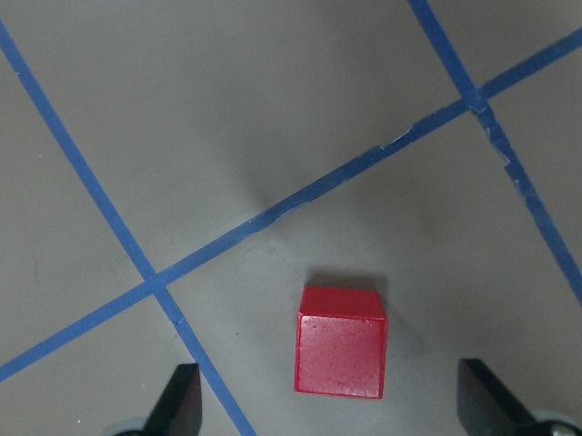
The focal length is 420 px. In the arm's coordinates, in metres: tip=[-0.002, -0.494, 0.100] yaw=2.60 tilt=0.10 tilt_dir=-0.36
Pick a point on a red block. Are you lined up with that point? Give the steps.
Red block: at (342, 322)
Where the gripper would land: (328, 318)
Offset right in the picture ≈ 0.007 m
Offset up in the picture ≈ -0.002 m
Picture right, in the arm's axes = (cos(yaw), sin(yaw)) = (cos(2.60), sin(2.60)) = (-0.857, 0.516)
Picture up, in the arm's axes = (-sin(yaw), cos(yaw)) = (-0.516, -0.857)
Move = offset right × picture right + offset up × picture up = 0.007 × (-0.857, 0.516) + (-0.002) × (-0.516, -0.857) = (-0.005, 0.005) m
Goal = tip + move = (-0.002, -0.494) + (-0.005, 0.005) = (-0.007, -0.489) m
Distance to move = √((-0.005)² + 0.005²) = 0.007 m
Lined up (within 0.02 m)? 0.007 < 0.02, so yes
